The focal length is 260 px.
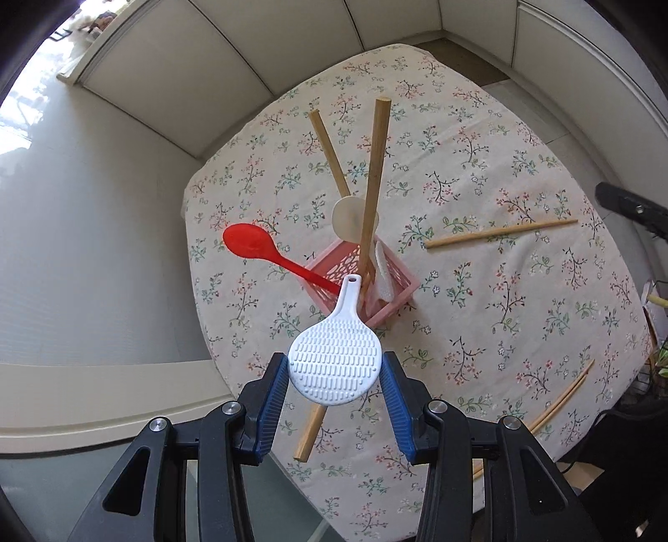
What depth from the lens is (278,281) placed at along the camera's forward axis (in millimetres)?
355

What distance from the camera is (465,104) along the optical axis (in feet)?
0.972

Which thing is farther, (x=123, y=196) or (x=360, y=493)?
(x=123, y=196)

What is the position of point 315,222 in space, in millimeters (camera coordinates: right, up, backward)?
(-28, 99, -351)

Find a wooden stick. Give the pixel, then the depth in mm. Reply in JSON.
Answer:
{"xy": [500, 232], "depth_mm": 268}

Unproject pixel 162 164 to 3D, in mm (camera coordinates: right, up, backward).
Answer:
(-564, 418, -623)

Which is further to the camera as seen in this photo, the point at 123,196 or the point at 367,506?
the point at 123,196

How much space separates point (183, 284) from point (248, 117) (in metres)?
0.705

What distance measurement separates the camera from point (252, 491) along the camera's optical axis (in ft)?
0.907

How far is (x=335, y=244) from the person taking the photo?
0.731ft

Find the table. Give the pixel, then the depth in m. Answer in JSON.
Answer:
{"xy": [521, 316], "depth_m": 0.250}

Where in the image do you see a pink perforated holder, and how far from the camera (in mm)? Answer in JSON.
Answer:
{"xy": [400, 277], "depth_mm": 210}

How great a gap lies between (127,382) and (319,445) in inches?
10.08

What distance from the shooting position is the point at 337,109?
0.363 metres

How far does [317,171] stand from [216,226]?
0.656ft

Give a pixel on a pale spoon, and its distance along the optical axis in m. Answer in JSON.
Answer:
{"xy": [348, 219], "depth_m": 0.182}

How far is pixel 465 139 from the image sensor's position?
293 mm

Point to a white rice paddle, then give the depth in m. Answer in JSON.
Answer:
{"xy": [336, 362], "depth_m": 0.120}

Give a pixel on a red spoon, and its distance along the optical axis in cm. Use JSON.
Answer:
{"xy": [250, 244], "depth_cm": 17.3}

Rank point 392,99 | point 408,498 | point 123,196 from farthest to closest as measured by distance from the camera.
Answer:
point 123,196 > point 392,99 > point 408,498

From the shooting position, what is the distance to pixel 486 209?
27.6 centimetres

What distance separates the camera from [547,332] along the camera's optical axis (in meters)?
0.235

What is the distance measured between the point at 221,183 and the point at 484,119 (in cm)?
47.2
